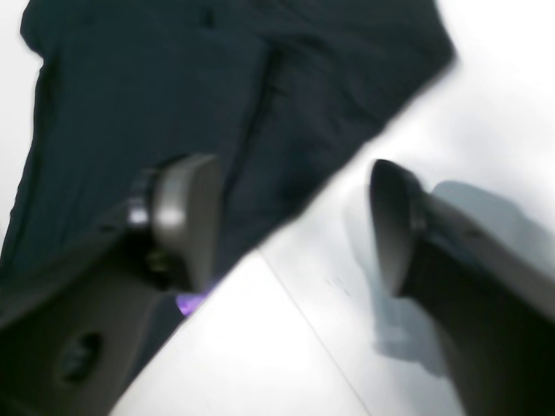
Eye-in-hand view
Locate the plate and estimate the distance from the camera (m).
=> Not in frame
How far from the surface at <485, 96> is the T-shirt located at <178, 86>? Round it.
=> 0.23m
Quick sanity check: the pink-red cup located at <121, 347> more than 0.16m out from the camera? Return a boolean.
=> Not visible
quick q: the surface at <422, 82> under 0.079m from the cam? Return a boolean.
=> False
